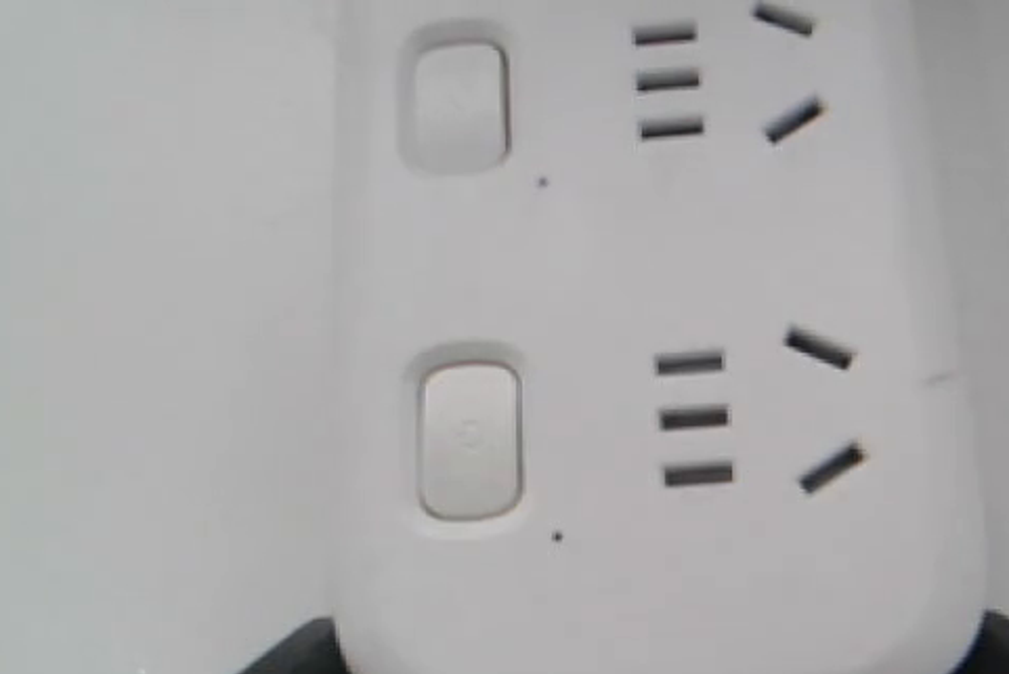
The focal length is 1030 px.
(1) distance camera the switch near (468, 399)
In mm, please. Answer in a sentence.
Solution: The estimated depth of the switch near (468, 399) from the camera is 104 mm.
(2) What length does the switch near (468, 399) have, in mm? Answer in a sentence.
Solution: Measured along its longest side, the switch near (468, 399) is about 16 mm.
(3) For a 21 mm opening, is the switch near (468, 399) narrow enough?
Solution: yes
